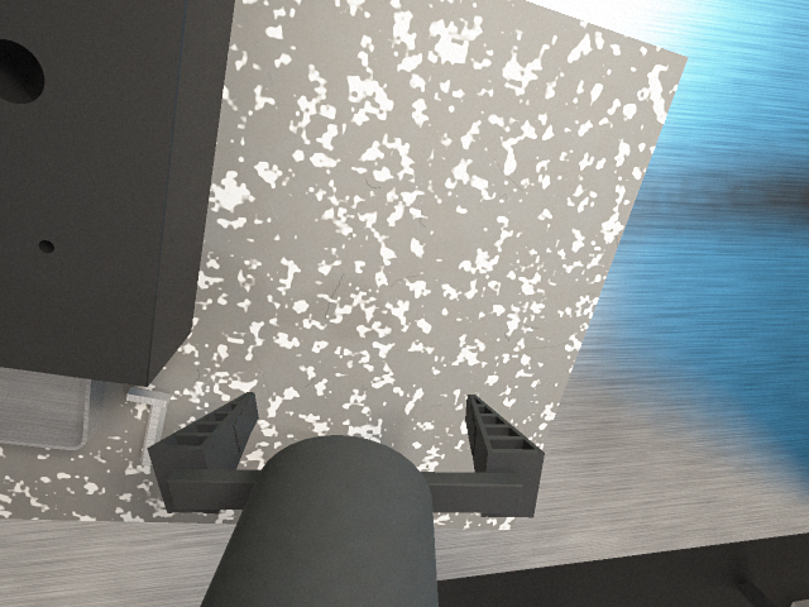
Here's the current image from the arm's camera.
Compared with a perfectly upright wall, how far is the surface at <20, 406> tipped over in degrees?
90
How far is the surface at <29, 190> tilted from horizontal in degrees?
0
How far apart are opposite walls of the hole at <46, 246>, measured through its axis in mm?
5
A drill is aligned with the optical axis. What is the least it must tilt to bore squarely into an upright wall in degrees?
68
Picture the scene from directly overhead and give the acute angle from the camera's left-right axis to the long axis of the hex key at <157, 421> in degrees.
71
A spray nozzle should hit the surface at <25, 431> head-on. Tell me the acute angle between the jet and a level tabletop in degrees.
2
